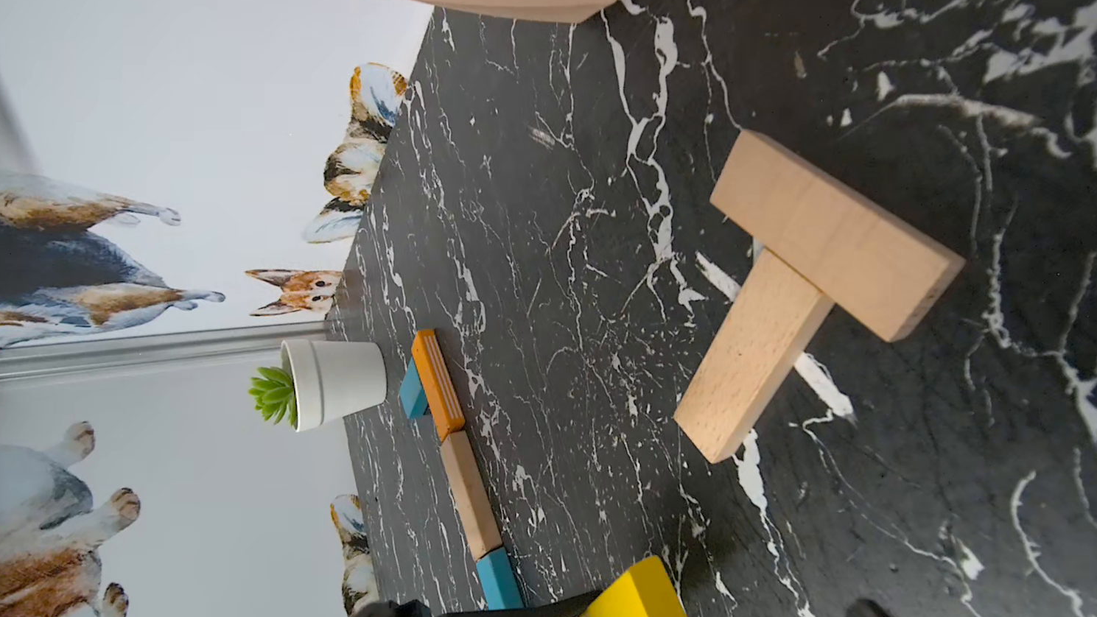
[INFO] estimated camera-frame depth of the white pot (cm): 52.7
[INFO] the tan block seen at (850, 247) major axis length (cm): 7.6
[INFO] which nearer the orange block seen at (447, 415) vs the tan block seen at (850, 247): tan block
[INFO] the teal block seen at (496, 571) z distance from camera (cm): 36.1
